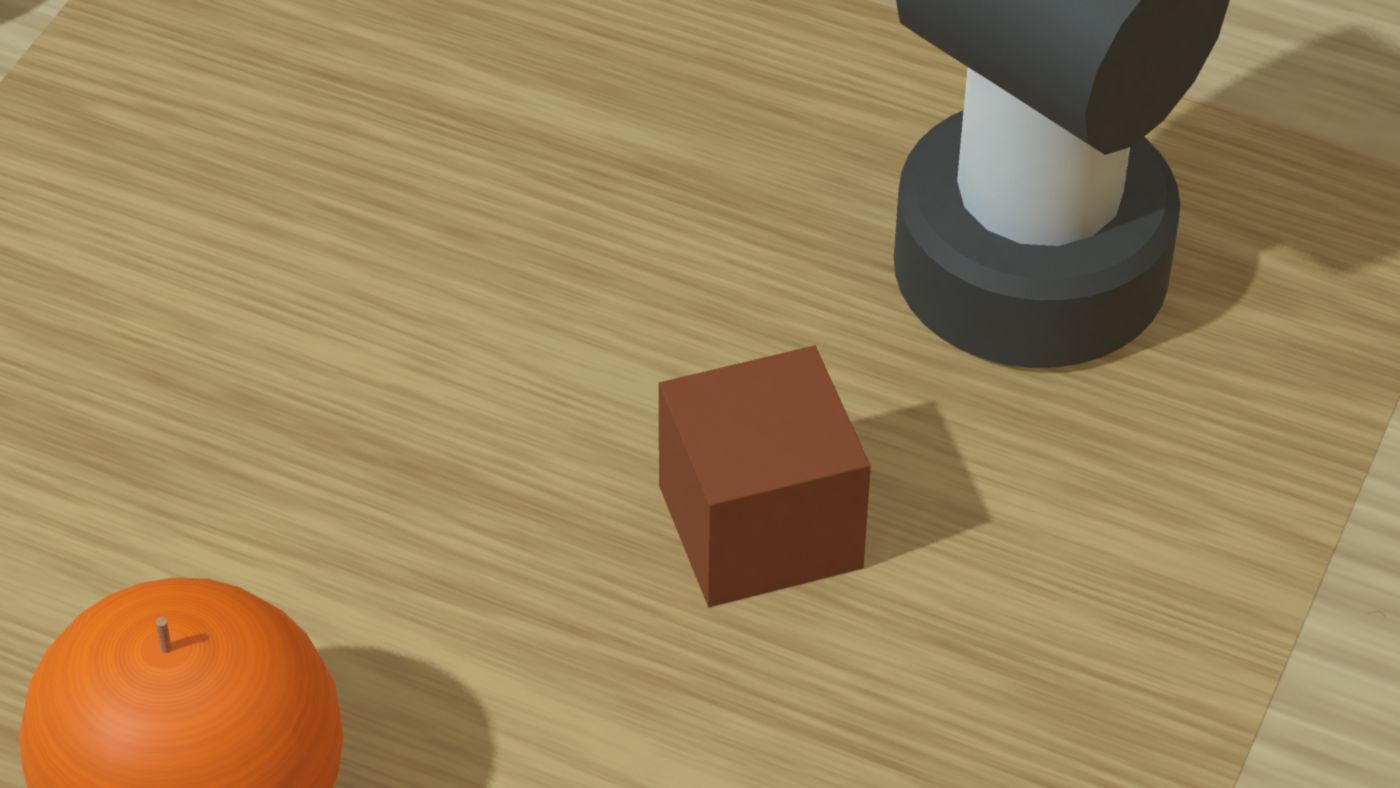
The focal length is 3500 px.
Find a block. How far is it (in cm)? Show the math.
Pixel: (763, 475)
Edges: (737, 364), (792, 585)
Span in pixels = √((792 - 737)² + (585 - 364)²) = 228 px
Actual span ≈ 5.8 cm
Depth = focal length · actual span / span in pixels = 3500 · 5.8 / 228 = 89.0 cm
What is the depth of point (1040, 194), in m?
0.911
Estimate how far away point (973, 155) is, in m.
0.917
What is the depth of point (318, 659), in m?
0.817
